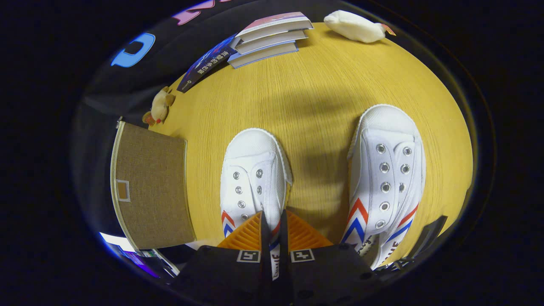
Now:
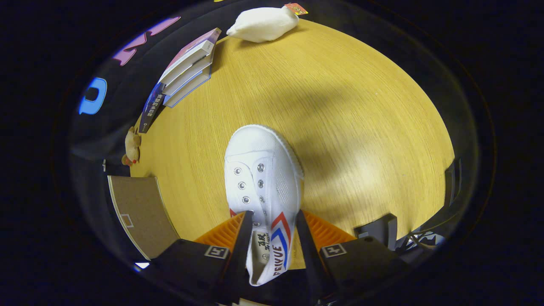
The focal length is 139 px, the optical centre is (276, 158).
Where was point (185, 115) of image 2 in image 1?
[259, 77]
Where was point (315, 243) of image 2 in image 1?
on the gripper
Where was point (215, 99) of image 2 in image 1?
[312, 70]
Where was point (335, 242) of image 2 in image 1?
on the gripper
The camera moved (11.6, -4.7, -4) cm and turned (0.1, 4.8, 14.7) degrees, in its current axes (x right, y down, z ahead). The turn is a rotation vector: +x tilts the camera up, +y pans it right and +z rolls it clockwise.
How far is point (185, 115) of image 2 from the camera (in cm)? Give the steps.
In image 1: (259, 77)
Lens distortion: too large to triangulate
Estimated depth ≈ 25.6 cm
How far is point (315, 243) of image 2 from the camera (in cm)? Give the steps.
In image 1: it moves with the camera, so can't triangulate
Estimated depth ≈ 7.6 cm
